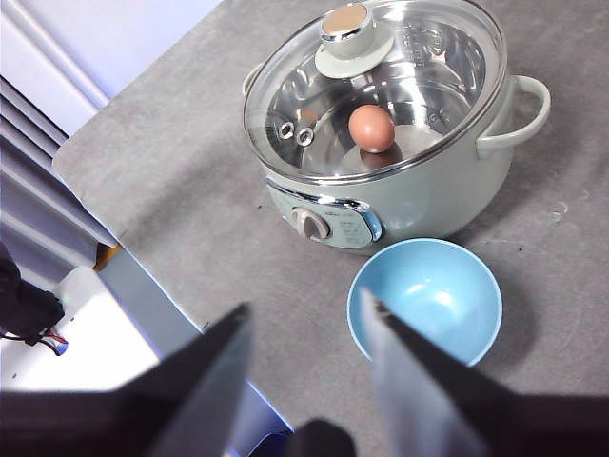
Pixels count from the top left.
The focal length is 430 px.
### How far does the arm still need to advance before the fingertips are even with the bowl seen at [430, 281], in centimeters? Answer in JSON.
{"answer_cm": 22.8}

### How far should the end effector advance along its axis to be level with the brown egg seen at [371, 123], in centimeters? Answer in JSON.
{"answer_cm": 31.7}

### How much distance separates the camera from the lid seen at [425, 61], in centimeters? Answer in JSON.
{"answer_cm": 43.4}

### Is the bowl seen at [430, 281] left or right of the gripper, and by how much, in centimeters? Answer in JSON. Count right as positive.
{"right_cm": 10.7}

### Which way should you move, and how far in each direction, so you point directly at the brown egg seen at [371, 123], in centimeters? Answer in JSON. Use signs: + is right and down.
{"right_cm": 5.9, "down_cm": -1.5}

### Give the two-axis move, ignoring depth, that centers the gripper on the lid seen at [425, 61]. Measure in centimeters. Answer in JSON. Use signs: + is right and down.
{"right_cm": 11.5, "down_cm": -7.1}

